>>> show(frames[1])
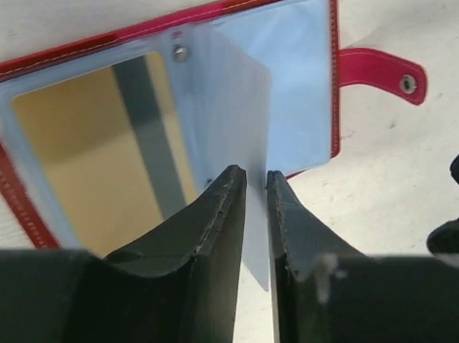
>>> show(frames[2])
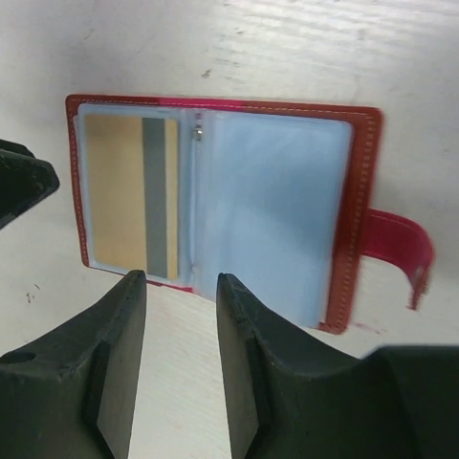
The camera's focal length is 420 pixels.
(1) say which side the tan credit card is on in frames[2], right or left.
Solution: Left
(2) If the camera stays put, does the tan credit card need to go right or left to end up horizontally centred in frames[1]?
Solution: Right
